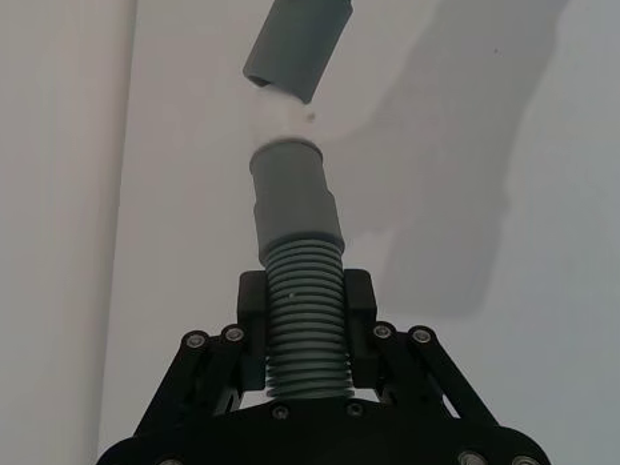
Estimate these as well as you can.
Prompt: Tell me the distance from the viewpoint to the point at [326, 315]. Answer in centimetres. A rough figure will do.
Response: I'd estimate 15 centimetres.

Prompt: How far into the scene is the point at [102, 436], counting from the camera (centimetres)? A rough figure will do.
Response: It's about 30 centimetres away.

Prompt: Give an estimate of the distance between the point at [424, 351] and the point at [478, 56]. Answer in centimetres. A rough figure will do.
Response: Looks like 23 centimetres.

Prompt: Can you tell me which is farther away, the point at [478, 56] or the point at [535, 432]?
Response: I'd go with the point at [478, 56].

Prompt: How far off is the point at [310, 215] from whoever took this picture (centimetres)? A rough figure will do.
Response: Around 16 centimetres.

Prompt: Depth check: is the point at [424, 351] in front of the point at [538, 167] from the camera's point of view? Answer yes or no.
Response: Yes

